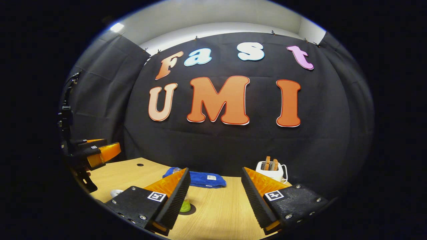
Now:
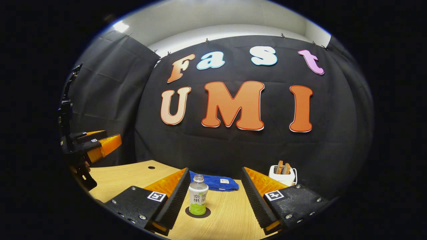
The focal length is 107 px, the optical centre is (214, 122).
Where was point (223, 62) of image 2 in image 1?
[209, 58]
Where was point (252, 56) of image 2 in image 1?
[239, 52]
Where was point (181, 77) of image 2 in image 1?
[169, 74]
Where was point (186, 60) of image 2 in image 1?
[175, 58]
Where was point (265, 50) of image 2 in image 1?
[253, 46]
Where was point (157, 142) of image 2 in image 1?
[145, 139]
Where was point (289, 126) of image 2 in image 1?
[276, 121]
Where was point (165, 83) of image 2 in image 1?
[153, 80]
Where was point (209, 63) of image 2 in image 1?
[196, 60]
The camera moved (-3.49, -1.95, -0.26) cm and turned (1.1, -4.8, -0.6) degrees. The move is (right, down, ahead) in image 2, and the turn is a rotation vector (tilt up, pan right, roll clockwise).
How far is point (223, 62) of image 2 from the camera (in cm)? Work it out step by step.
In image 1: (209, 58)
Lens distortion: too large to triangulate
Depth by eye ≈ 64.9 cm
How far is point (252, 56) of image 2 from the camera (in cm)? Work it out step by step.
In image 1: (239, 52)
Lens distortion: too large to triangulate
Depth by eye ≈ 56.3 cm
